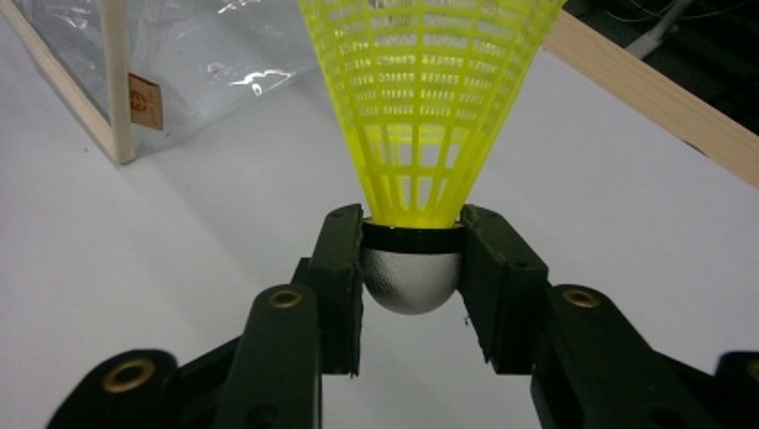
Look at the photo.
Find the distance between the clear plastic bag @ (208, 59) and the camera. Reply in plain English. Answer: About 29.0 cm.
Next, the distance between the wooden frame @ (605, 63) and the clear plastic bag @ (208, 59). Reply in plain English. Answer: Approximately 35.2 cm.
